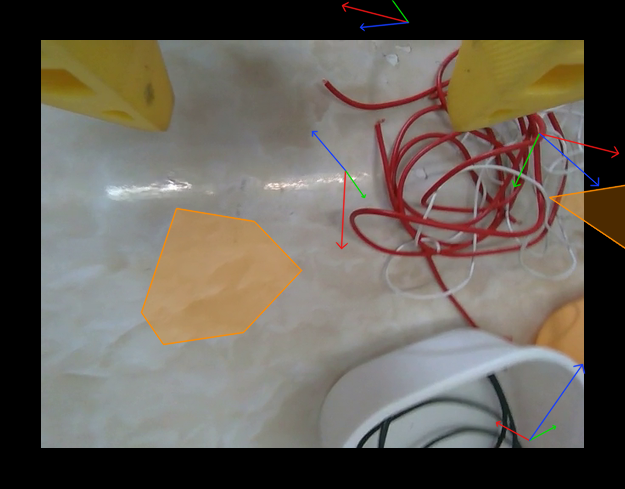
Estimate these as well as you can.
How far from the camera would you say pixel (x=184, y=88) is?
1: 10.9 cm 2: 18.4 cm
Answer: 2: 18.4 cm
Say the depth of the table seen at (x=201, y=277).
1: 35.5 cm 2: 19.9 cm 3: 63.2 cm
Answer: 2: 19.9 cm
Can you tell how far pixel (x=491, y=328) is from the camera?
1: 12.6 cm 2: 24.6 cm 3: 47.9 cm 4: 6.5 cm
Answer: 2: 24.6 cm
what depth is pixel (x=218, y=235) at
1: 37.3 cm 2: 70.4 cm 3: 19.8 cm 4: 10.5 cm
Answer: 3: 19.8 cm
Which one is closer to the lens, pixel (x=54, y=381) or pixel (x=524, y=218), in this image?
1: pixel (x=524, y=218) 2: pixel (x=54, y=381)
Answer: 2: pixel (x=54, y=381)
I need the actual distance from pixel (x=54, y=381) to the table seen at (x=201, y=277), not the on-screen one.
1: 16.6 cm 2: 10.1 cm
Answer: 2: 10.1 cm
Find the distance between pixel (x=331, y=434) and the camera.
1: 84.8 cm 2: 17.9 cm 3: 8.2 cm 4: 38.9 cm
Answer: 2: 17.9 cm
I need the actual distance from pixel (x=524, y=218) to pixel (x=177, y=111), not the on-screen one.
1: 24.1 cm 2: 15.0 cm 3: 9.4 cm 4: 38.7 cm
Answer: 1: 24.1 cm
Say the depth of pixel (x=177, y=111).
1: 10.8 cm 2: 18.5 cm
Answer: 2: 18.5 cm
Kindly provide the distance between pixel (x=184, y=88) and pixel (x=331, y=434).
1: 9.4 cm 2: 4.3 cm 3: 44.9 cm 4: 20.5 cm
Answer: 4: 20.5 cm
